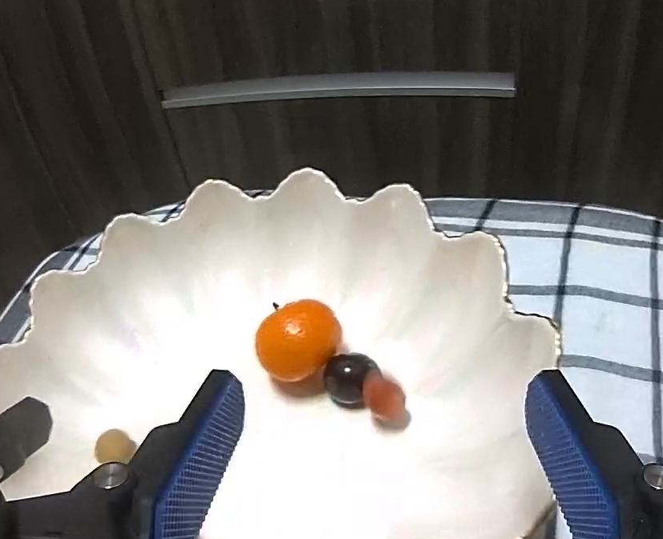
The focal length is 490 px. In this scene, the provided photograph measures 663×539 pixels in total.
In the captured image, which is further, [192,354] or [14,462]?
[192,354]

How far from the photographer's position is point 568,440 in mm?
87

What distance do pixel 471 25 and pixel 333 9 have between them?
0.642 feet

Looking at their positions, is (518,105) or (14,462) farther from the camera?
(518,105)

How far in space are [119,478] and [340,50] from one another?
2.285 ft

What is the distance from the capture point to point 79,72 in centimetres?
78.8

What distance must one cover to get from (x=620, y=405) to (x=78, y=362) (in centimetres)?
30.3

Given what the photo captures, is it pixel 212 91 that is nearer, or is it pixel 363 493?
pixel 363 493

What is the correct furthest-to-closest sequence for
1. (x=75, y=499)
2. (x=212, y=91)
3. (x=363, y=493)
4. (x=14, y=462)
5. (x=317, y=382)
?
(x=212, y=91) → (x=317, y=382) → (x=363, y=493) → (x=14, y=462) → (x=75, y=499)

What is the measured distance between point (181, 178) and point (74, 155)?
0.270 m

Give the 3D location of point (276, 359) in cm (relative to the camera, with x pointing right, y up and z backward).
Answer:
(-2.7, -4.4, -24.1)

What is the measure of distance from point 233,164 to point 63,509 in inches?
32.92

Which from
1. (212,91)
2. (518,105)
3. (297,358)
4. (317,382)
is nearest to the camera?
(297,358)

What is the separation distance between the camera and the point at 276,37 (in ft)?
2.229

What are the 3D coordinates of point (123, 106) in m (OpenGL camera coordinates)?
(-0.390, 0.293, -0.823)

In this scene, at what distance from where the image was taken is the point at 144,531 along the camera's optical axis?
0.228 feet

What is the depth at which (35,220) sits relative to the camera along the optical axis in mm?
970

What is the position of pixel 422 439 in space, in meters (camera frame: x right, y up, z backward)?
(0.043, -0.083, -0.226)

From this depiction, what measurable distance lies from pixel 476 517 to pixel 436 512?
0.96 inches

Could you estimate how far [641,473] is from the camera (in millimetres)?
71

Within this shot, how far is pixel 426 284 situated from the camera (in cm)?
25.9

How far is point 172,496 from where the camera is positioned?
0.259 feet

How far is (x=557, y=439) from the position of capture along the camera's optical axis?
94mm
